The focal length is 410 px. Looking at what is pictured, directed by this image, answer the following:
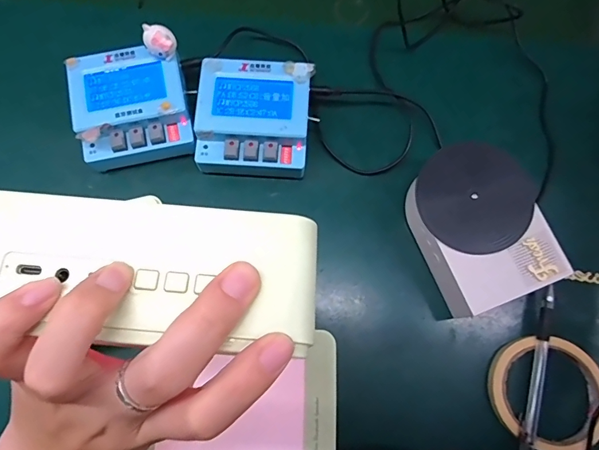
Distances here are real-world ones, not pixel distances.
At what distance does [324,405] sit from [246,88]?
28.0cm

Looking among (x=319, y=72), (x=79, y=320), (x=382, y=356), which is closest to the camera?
(x=79, y=320)

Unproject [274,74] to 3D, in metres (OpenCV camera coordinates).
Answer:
(-0.023, -0.138, 0.385)

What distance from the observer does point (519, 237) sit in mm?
351

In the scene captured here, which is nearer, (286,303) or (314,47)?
(286,303)

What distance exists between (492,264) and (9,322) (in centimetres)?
33.3

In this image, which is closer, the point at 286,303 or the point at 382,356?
the point at 286,303

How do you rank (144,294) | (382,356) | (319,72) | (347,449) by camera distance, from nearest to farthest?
(144,294)
(347,449)
(382,356)
(319,72)

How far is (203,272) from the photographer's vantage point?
0.153 metres

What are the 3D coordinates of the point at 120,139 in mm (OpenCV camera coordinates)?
(-164, -78, 375)

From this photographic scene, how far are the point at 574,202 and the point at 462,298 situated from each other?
16.9 centimetres

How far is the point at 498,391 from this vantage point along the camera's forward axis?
35.5cm

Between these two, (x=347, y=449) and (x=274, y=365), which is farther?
(x=347, y=449)

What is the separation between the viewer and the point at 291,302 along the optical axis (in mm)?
154

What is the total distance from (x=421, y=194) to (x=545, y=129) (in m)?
0.176

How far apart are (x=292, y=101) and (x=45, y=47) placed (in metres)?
0.289

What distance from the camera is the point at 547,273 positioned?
34.4cm

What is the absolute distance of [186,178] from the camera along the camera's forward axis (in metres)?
0.402

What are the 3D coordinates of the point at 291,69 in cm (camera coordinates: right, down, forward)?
(-0.8, -14.3, 38.5)

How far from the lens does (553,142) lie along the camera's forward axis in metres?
0.427

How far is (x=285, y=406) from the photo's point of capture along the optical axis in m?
0.318

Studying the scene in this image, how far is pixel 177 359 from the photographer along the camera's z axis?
0.437ft

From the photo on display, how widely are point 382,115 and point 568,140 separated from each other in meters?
0.189
